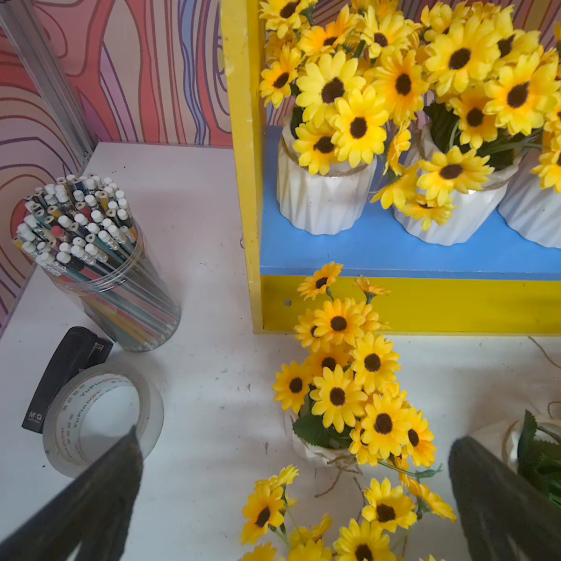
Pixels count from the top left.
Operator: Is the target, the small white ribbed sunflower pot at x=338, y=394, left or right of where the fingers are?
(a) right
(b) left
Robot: (a) right
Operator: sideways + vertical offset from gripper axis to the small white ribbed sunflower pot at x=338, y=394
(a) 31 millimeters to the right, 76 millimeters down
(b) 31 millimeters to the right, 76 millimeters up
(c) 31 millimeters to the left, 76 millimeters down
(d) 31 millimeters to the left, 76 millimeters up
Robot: (a) 31 millimeters to the right, 76 millimeters down
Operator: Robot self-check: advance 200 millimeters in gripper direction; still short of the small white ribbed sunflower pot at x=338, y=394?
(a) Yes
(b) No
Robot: (b) No
